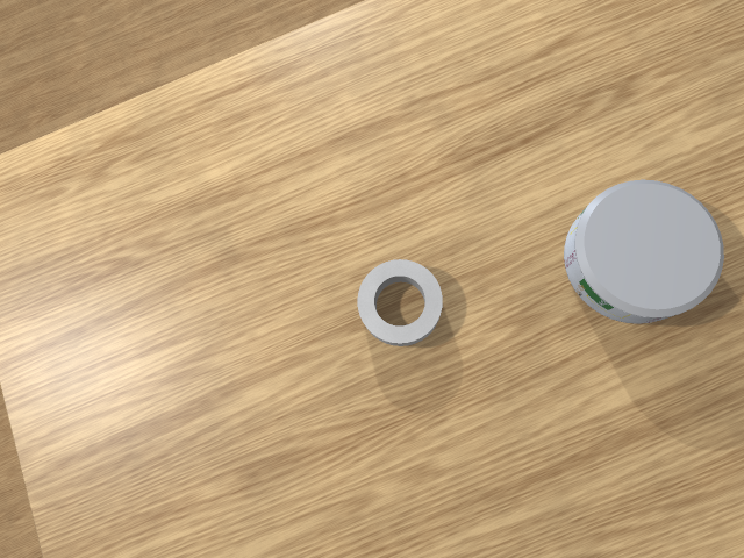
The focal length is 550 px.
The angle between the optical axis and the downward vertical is 13°.
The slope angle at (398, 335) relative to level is 0°.
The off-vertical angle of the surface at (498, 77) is 90°.
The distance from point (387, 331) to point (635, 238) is 6.2 in.
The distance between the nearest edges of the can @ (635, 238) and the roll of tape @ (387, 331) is 3.2 in.
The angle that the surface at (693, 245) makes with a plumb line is 90°.
